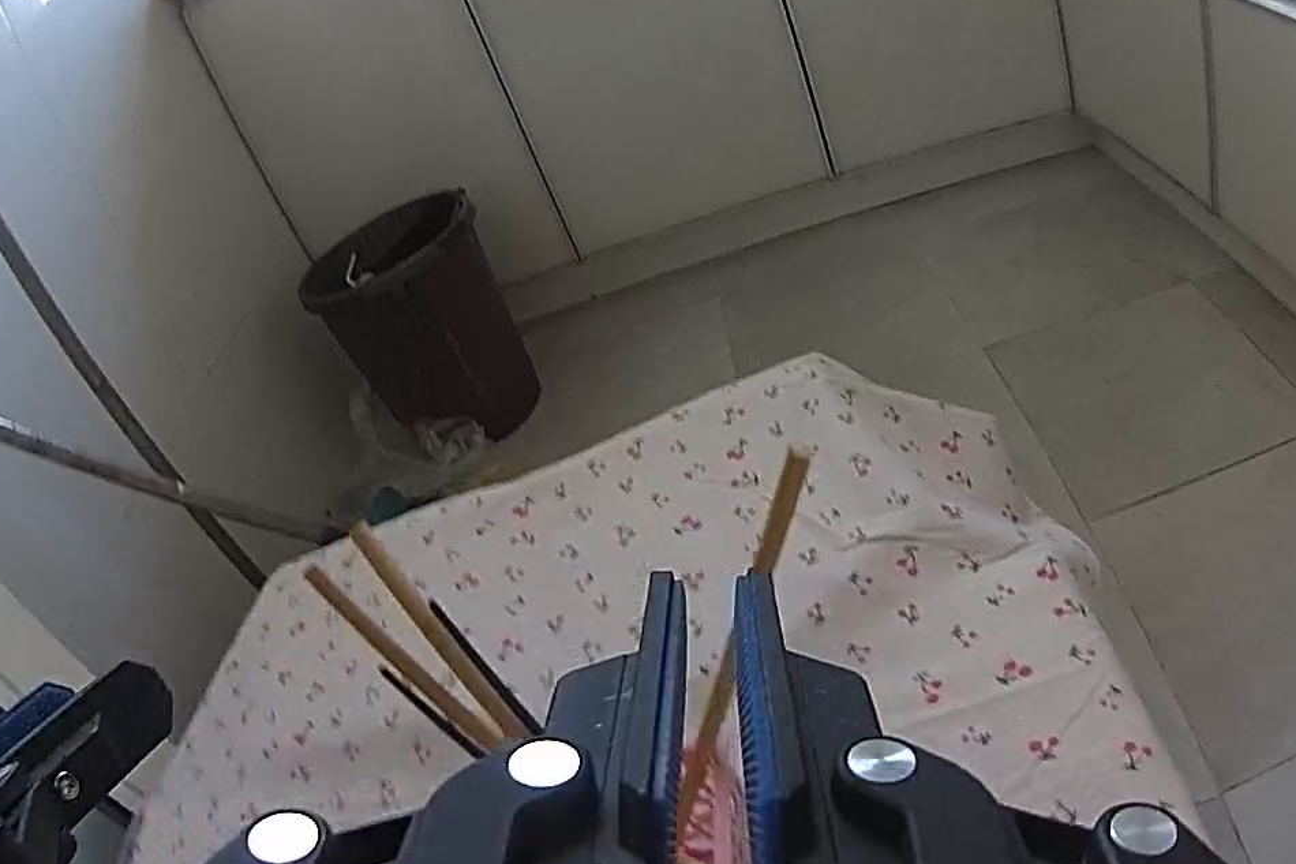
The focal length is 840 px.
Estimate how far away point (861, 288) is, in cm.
114.4
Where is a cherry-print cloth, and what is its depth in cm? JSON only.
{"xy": [921, 573], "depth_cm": 43.0}
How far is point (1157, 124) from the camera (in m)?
0.934
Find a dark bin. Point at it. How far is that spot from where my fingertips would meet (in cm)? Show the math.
Where the fingertips would meet: pixel (713, 627), depth ≈ 12.9 cm
Dark bin: pixel (405, 290), depth ≈ 95.0 cm
Ahead = object depth - fingertip depth = 95.0 - 12.9 = 82.1 cm
Right of the fingertips ≈ -35.7 cm
Down from the fingertips ≈ -16.1 cm
Distance = √(ahead² + right² + down²) = √(82.1² + (-35.7)² + (-16.1)²) = 91.0 cm
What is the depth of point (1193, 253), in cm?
96.5
